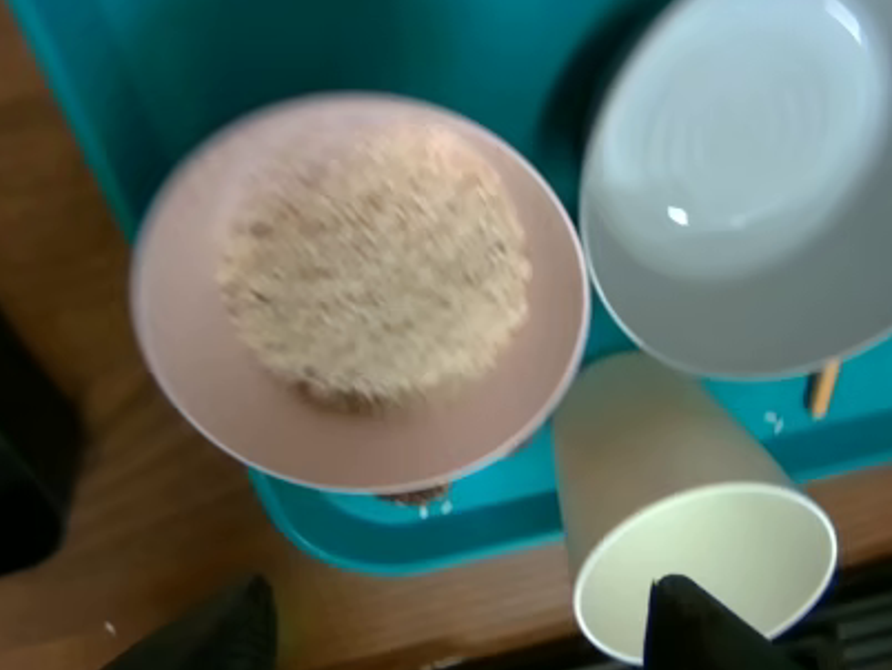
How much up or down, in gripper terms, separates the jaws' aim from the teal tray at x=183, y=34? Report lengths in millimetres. up: 63mm
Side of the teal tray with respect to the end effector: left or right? left
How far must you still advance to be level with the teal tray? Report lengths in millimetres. 141mm
